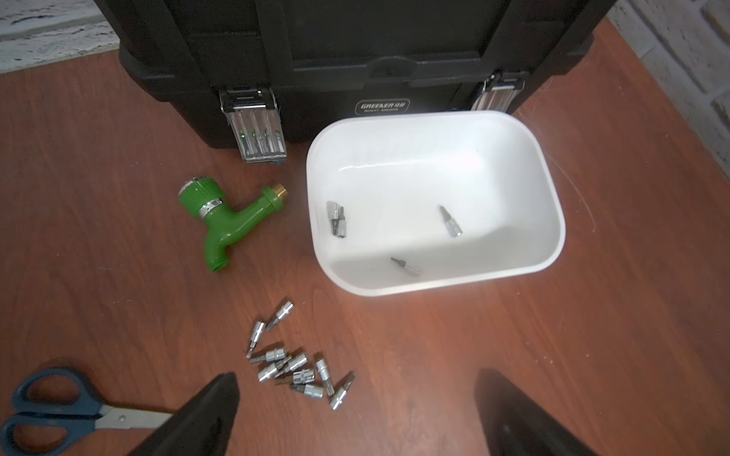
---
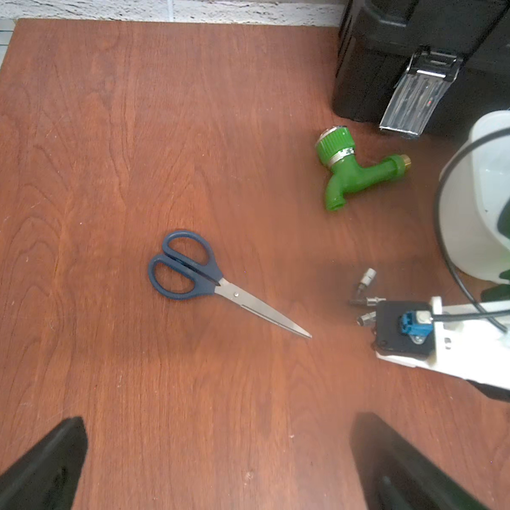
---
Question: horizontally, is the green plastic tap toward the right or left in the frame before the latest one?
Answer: left

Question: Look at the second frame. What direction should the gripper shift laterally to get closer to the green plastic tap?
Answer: right

